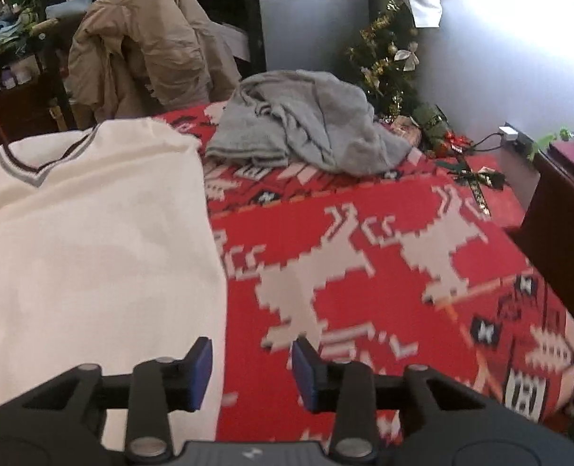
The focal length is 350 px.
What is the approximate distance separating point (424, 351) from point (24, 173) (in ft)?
1.598

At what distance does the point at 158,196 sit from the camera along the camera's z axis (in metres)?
0.320

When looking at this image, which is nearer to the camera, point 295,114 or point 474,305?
point 474,305

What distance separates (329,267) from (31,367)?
0.226 meters

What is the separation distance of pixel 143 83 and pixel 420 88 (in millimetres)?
1054

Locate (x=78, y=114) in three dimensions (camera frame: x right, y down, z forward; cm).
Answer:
(-100.6, -61.1, 144.3)

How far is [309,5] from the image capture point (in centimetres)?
130.3

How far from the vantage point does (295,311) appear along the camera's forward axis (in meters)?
0.225

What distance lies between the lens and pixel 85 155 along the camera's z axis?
0.393 m

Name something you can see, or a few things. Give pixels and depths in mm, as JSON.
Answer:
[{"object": "blanket", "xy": [407, 289], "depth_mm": 234}, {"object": "tan jacket", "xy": [143, 48], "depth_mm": 878}, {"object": "crumpled grey garment", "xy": [308, 124], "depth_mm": 386}]

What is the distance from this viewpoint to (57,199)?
1.102 feet

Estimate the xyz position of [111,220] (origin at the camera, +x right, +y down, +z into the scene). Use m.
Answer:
(-0.163, -0.014, 0.298)

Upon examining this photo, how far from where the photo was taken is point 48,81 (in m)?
1.365

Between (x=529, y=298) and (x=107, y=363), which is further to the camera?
(x=529, y=298)

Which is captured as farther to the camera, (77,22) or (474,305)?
(77,22)

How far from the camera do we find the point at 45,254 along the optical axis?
0.267 metres

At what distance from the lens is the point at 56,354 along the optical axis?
190 millimetres

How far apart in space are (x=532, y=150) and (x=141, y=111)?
123.3 centimetres
